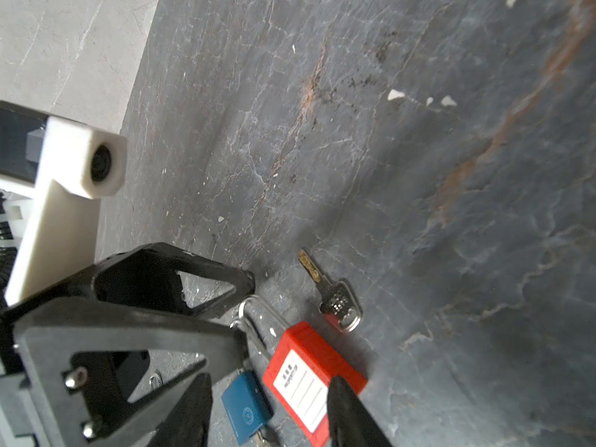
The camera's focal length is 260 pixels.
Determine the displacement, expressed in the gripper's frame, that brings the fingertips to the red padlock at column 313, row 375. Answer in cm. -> right by 2.4; down by 3.3; forward by 2.9
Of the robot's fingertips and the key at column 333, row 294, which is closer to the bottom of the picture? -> the robot's fingertips
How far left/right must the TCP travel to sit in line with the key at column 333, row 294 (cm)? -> right by 3.8
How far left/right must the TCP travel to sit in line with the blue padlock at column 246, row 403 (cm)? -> left by 1.5
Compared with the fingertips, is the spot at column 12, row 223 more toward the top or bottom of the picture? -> top
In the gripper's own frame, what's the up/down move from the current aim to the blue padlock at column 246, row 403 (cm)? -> down by 9.5
